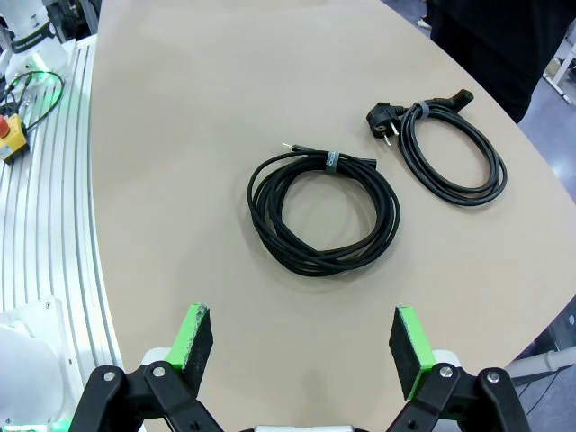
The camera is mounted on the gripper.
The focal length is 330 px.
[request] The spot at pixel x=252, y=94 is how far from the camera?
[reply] About 40.0 centimetres from the camera.
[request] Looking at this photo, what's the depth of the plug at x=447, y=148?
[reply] It's roughly 37.2 centimetres from the lens.
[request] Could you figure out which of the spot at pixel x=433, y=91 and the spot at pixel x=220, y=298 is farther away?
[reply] The spot at pixel x=433, y=91 is farther.
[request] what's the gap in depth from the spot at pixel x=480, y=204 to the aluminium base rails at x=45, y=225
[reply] Around 12.4 centimetres, I think.
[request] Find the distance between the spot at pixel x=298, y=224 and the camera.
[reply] Its depth is about 31.3 centimetres.
